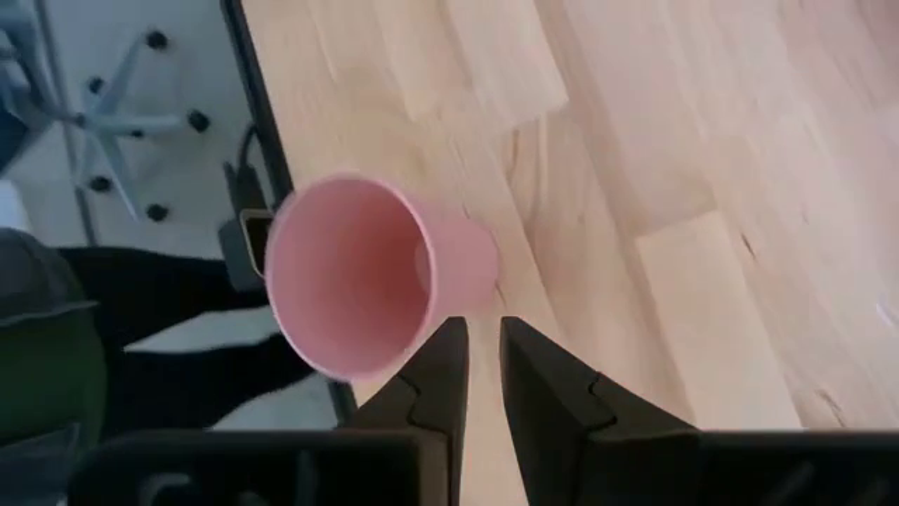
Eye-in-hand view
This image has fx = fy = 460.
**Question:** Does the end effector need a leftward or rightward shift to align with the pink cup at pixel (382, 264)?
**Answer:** left

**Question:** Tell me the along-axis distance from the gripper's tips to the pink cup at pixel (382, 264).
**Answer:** 5.5 in

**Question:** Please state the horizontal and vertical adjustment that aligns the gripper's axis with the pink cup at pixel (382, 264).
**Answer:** 1.8 in left and 1.5 in down

